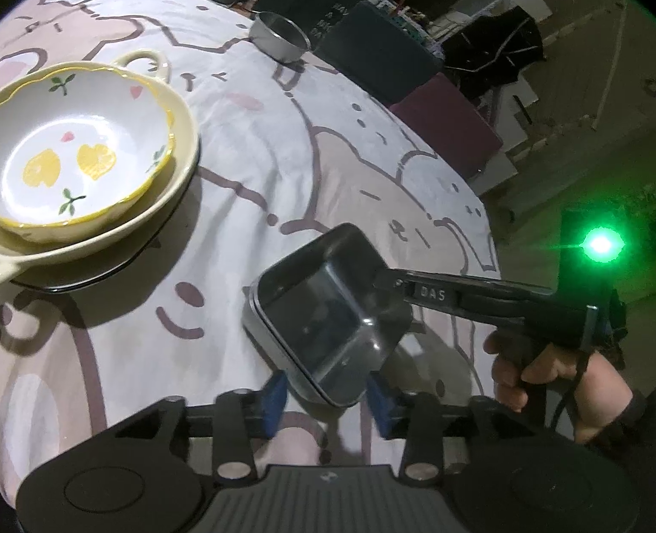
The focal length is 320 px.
So which is further, point (182, 300) or point (522, 66)?
point (522, 66)
What's the camera depth reading for point (308, 80) in cm? Number only.
45.3
Is point (65, 256) nearer to the point the photo was taken from than point (581, 156)?
yes
Depth ordering question: point (541, 246) in front of point (482, 426) relative to the camera?
no
